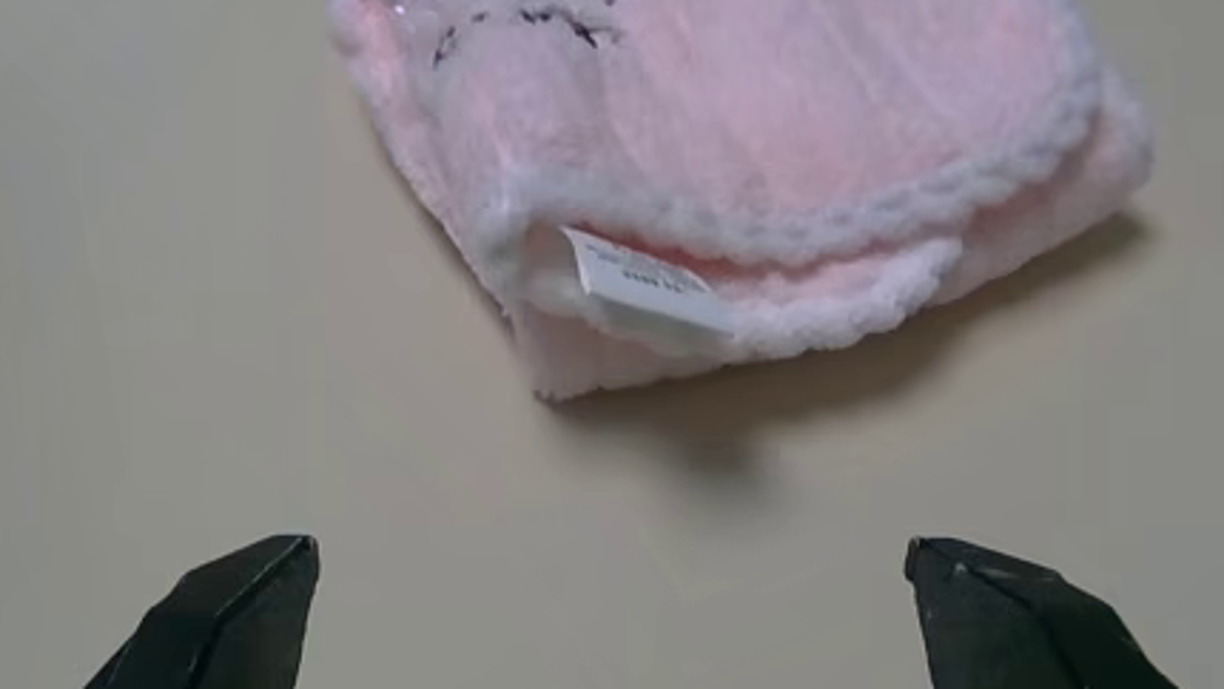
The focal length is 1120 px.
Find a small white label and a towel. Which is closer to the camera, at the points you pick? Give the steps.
Small white label: pixel (616, 274), depth ≈ 17.3 cm
Towel: pixel (730, 95), depth ≈ 20.0 cm
Compare the depths: 17.3 < 20.0
Closer: small white label
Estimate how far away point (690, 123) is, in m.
0.195
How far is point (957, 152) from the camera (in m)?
0.196
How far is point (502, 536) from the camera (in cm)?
18.2
